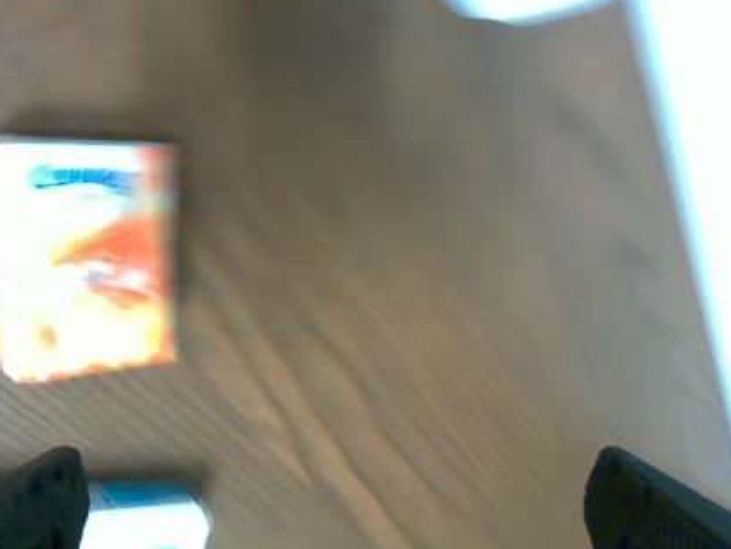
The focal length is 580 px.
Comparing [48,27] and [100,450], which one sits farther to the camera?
[100,450]

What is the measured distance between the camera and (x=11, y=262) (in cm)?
16.2

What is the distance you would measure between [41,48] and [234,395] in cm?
15.2

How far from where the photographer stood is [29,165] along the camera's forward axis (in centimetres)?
15.9

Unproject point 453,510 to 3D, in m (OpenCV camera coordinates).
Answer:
(0.055, 0.149, 0.364)

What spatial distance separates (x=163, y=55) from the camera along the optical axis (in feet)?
0.66

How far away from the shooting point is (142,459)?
0.23 m

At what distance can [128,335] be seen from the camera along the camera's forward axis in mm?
185

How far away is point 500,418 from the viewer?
370 mm

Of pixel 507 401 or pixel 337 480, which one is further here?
pixel 507 401

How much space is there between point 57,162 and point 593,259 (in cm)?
33.4

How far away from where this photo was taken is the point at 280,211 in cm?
24.2

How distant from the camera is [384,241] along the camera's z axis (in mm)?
280

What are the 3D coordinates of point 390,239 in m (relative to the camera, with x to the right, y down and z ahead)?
(0.012, -0.017, 0.282)

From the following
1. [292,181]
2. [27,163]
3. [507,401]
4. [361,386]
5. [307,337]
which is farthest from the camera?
[507,401]

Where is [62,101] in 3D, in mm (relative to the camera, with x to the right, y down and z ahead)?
(-100, -57, 184)

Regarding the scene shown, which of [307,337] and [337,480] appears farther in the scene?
[337,480]

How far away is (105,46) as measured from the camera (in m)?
0.19

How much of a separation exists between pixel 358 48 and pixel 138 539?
0.715 ft

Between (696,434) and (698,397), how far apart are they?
4.7 centimetres

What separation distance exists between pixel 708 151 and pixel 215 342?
14.19 inches

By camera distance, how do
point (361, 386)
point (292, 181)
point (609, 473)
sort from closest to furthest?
point (609, 473), point (292, 181), point (361, 386)

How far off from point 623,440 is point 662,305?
11.6cm
